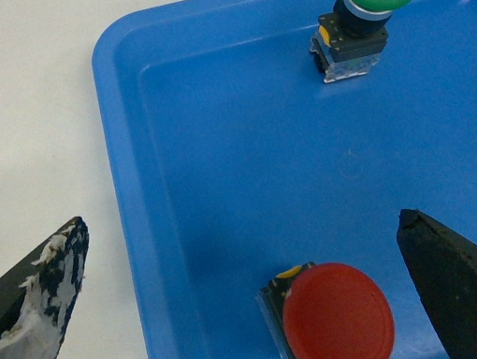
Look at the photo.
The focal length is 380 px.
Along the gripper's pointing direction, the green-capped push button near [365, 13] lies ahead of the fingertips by 13 cm.
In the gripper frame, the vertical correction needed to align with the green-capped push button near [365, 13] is 3 cm up.
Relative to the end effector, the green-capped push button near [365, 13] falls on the right.
